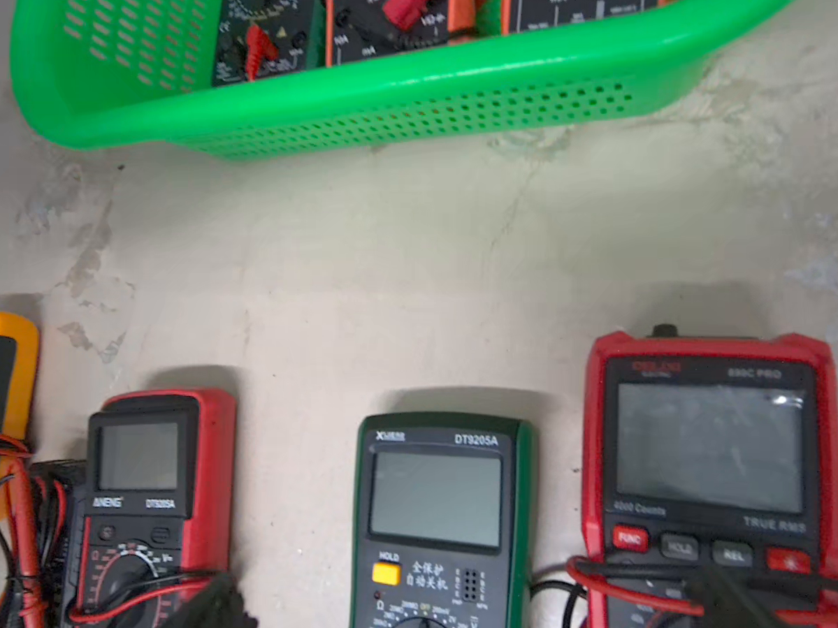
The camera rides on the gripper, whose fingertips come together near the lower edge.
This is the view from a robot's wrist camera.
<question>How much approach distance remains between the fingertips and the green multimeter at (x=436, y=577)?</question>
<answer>approximately 8 cm</answer>
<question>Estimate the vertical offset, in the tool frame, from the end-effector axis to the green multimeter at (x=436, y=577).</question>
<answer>down 9 cm</answer>
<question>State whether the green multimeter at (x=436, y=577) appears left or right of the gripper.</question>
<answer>left</answer>
